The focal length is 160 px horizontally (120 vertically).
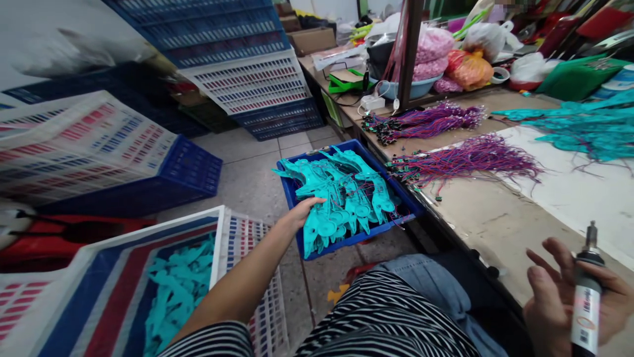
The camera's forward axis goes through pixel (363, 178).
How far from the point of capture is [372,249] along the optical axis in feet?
3.10

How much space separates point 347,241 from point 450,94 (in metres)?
0.85

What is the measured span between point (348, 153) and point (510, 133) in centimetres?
55.3

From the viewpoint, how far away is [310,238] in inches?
13.50

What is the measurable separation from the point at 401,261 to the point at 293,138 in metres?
1.75

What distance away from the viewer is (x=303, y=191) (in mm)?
443

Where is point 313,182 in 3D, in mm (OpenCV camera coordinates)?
(-146, 16, 462)

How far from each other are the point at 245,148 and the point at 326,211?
6.303ft

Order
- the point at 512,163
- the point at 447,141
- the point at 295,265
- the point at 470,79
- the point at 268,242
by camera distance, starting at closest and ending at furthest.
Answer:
the point at 268,242, the point at 512,163, the point at 447,141, the point at 470,79, the point at 295,265

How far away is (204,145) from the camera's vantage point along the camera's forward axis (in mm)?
1814

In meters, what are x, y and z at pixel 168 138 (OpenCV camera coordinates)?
(-1.478, -0.408, 1.197)

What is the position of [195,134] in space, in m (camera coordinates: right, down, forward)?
(-1.927, -0.678, 1.807)

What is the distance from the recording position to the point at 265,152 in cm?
160.5

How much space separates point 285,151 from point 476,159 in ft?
5.34

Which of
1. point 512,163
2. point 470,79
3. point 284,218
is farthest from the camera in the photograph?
point 470,79

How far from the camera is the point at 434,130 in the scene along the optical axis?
1.704 ft

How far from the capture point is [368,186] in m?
0.53

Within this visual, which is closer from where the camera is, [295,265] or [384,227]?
[384,227]

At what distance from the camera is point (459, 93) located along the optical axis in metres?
0.68

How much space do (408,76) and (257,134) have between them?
1.73 meters

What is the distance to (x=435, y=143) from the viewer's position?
509 millimetres

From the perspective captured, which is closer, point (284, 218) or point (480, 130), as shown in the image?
point (284, 218)

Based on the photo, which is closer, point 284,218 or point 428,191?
point 284,218
